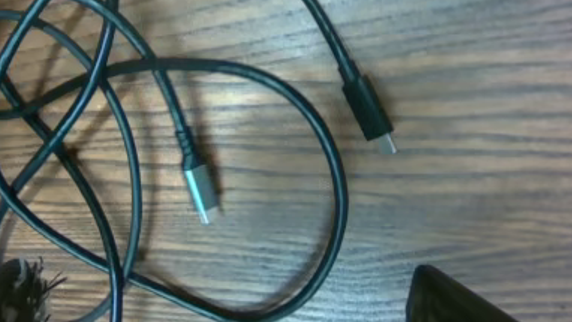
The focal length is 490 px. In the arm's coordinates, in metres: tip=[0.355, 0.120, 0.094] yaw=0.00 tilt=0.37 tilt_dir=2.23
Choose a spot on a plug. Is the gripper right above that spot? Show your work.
Plug: pixel (366, 105)
Going straight down, the gripper lands at: (292, 164)
Error right in the picture ~ 0.027 m
Error up in the picture ~ 0.025 m
Picture right, in the arm's axes = (cos(yaw), sin(yaw)) = (cos(0.00), sin(0.00)) = (1.000, 0.000)
Picture up, in the arm's axes = (-sin(yaw), cos(yaw)) = (0.000, 1.000)
Move = error right * picture right + error up * picture up = 0.027 * (1.000, 0.000) + 0.025 * (0.000, 1.000) = (0.027, 0.025) m
Goal = tip + move = (0.355, 0.120) + (0.027, 0.025) = (0.382, 0.145) m
Length of the move = sqrt(0.027**2 + 0.025**2) = 0.037 m
Lined up (within 0.02 m)? 0.037 >= 0.02, so no
